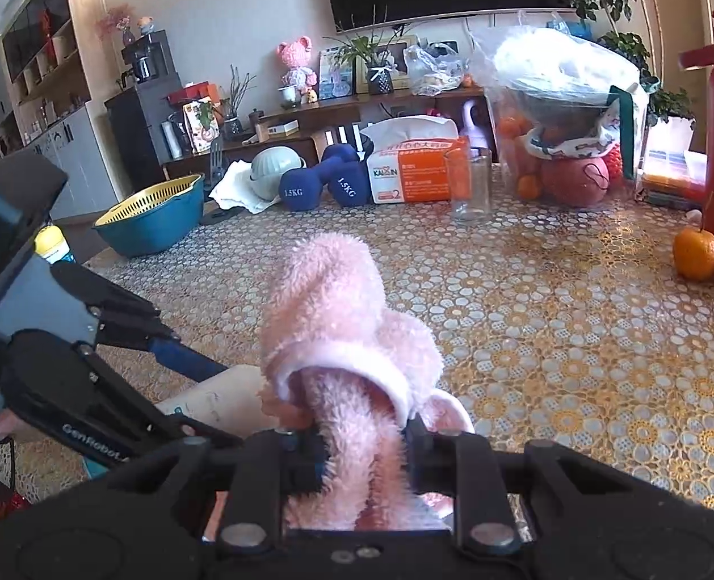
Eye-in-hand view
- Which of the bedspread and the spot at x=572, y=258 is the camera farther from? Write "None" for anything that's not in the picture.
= None
- Point to the teal basket, then give the depth in cm. Write "None" for anything that's not in the picture.
= x=152, y=216, 55 cm
- Find the pink fluffy towel and give the pixel. Write "None" for anything that's not in the picture.
= x=339, y=324
- Which one's further back, the spot at x=148, y=148 or the spot at x=459, y=337?
= spot at x=148, y=148
- Say the depth of the spot at x=337, y=197. Give it in cm. Roughly is fine. Just the number.
= 57
